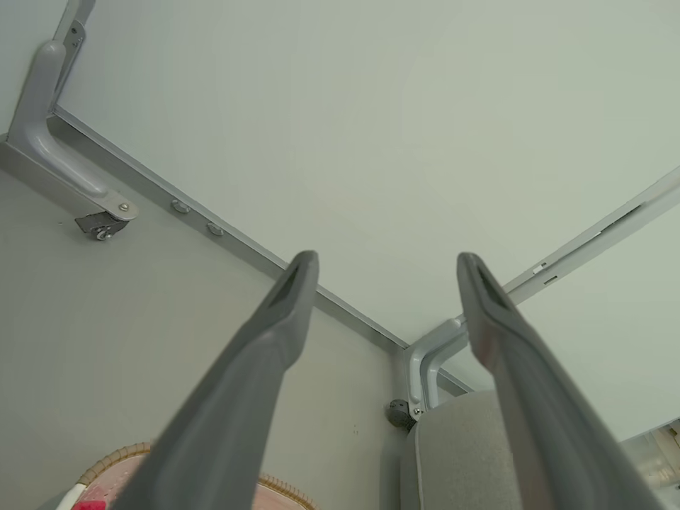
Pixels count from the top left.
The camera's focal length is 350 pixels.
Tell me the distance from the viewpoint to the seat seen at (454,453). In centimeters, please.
about 57.6 cm
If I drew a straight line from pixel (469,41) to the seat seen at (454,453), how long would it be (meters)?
about 0.666 m
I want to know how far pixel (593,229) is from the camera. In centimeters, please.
about 67.5 cm
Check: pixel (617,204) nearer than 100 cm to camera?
yes
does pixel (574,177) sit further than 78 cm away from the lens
no
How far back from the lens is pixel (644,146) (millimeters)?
about 562 mm
